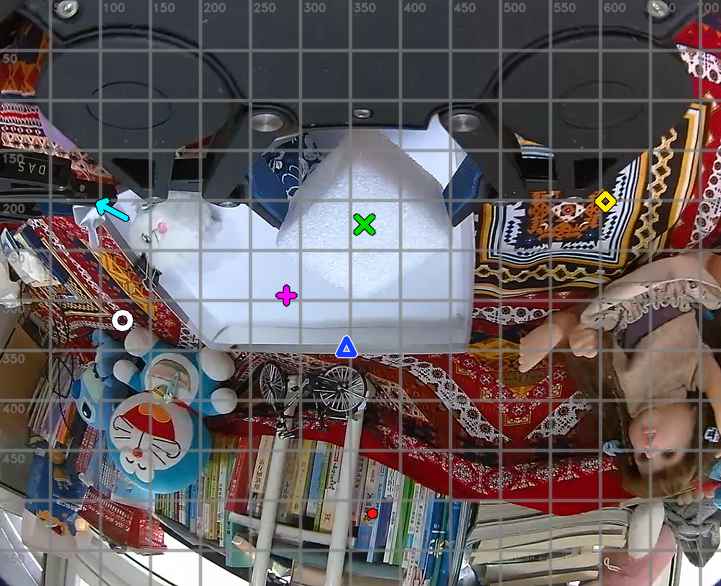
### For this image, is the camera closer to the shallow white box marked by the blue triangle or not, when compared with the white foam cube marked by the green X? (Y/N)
N

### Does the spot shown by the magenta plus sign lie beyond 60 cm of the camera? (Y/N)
N

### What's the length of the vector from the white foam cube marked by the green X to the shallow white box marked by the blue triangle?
23.3 cm

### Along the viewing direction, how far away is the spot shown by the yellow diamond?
18.5 cm

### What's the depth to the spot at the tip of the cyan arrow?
18.3 cm

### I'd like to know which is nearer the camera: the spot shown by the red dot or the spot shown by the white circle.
the spot shown by the red dot

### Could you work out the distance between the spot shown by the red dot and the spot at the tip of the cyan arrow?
45.8 cm

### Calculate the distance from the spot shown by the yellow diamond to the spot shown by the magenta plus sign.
29.1 cm

